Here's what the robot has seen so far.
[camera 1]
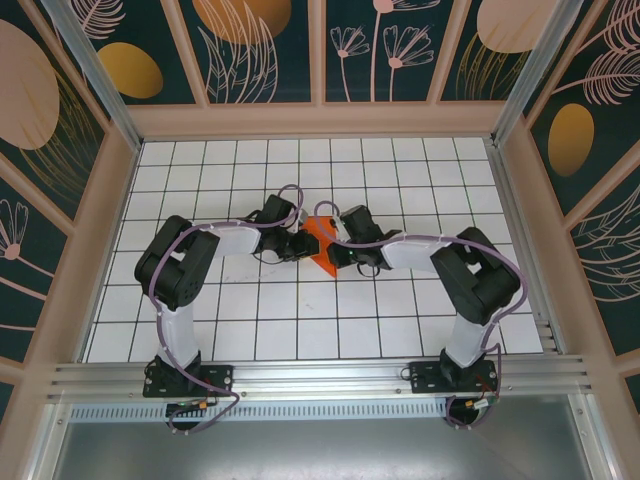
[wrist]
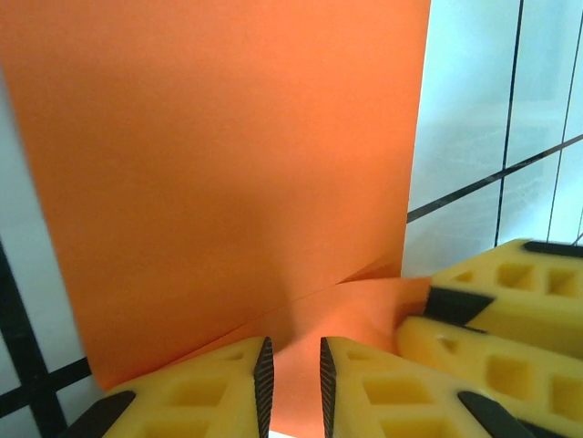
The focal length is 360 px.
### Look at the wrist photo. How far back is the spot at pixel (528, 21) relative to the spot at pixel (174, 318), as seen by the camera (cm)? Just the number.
9.0

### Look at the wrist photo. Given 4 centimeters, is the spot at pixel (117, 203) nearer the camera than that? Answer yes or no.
No

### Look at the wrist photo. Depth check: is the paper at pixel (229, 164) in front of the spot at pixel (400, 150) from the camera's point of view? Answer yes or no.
Yes

